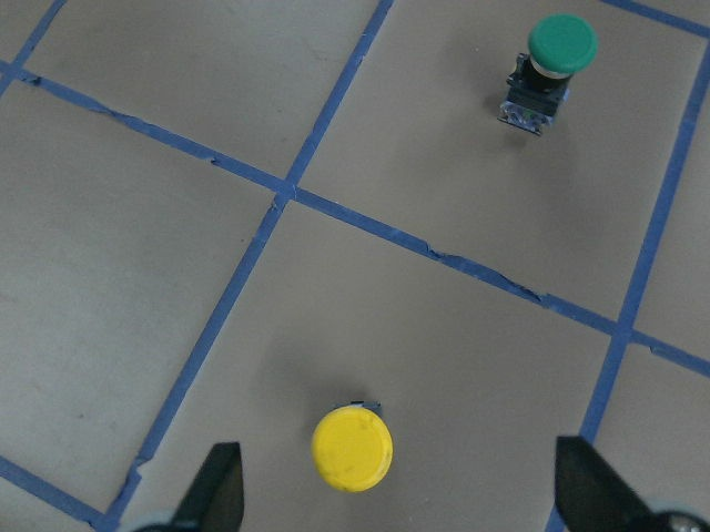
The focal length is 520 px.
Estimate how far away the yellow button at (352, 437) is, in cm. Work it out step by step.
Actual size ≈ 3.8 cm
Edges: (352, 406), (352, 491)
Size in pixels = 491 − 406 = 85 px
Depth = focal length × actual size ÷ size in pixels = 520 × 3.8 ÷ 85 = 23.2 cm
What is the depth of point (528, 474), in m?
0.31
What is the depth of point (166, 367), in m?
0.33
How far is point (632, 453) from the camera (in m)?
0.30
